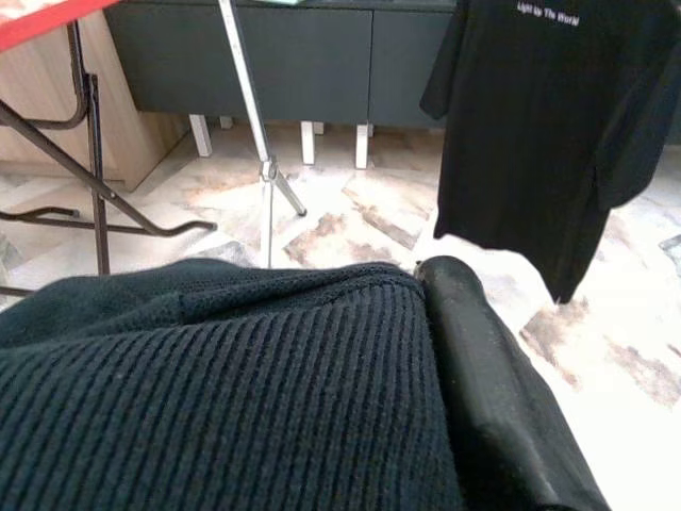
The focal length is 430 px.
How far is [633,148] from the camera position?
2.061 ft

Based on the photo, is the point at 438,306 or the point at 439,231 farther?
the point at 439,231

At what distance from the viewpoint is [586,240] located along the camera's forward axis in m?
0.818

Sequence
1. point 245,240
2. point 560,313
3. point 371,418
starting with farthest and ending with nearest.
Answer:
point 245,240 > point 560,313 > point 371,418

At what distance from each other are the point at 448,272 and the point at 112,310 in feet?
0.233

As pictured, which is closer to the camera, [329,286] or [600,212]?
[329,286]

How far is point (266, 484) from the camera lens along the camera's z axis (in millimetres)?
58

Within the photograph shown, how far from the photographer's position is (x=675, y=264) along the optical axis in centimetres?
118.3

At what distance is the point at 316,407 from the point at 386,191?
1436 mm

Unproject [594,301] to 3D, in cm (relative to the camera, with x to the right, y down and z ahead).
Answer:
(64.4, 11.9, 108.2)

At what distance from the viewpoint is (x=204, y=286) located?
0.083m

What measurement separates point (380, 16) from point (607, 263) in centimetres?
91.1

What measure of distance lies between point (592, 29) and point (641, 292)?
30.31 inches

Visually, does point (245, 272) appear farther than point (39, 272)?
No

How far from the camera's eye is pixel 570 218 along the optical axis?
2.639 feet

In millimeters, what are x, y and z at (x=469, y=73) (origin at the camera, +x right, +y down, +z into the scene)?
(241, -337, 793)

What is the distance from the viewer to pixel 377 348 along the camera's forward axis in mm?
65

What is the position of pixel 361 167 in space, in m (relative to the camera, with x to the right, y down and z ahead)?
(0.076, -0.320, 1.577)

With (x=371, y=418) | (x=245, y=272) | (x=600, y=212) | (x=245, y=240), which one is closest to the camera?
(x=371, y=418)

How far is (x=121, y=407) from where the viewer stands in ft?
0.197

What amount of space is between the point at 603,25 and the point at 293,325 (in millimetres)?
736

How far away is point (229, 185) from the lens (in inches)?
58.14

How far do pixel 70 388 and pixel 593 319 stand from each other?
1185 mm
